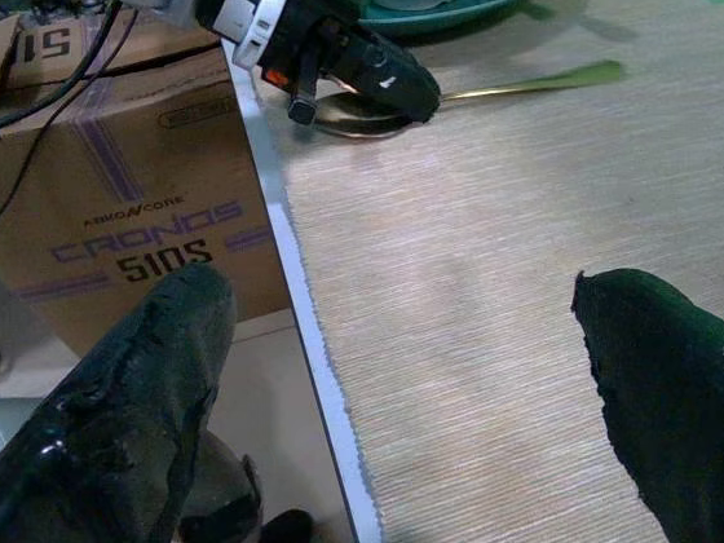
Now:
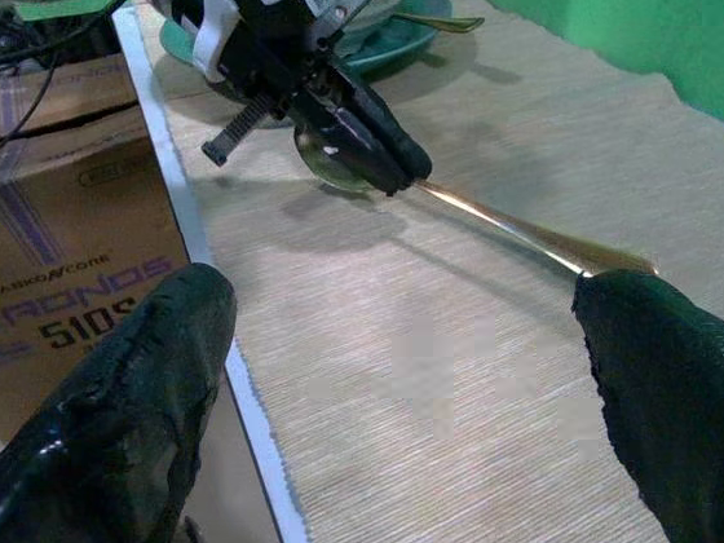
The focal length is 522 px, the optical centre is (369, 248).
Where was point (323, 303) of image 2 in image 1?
[405, 274]
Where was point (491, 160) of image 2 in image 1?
[597, 130]
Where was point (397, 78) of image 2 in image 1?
[495, 31]
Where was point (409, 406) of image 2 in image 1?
[492, 396]
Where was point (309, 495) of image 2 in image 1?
[382, 479]
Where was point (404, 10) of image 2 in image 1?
out of view
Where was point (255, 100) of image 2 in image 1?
moved
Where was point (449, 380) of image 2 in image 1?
[538, 372]
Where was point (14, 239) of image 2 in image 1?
[98, 176]
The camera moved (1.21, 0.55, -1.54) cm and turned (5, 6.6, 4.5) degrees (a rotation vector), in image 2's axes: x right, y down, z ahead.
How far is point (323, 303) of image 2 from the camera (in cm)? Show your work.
In image 1: (405, 274)
Lens distortion: small
Without the rotation = (405, 274) rotated by (-5, -6.6, -4.5) degrees = (349, 319)
Shift in x = 349 - 323 = 26 px
Pixels from centre = 349 - 369 = -20 px
Depth = (focal length * move right - pixels from centre * move ahead) / shift = (522 * 1.21 - (-20) * (-1.54)) / 26 = (631.62 - 30.8) / 26 = 600.82 / 26 = 23.1 cm
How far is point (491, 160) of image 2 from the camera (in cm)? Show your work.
In image 1: (597, 130)
Lens distortion: small
Without the rotation = (597, 130) rotated by (-5, -6.6, -4.5) degrees = (518, 167)
Shift in x = 518 - 491 = 27 px
Pixels from centre = 518 - 369 = 149 px
Depth = (focal length * move right - pixels from centre * move ahead) / shift = (522 * 1.21 - 149 * (-1.54)) / 27 = (631.62 - (-229.46)) / 27 = 861.08 / 27 = 31.9 cm
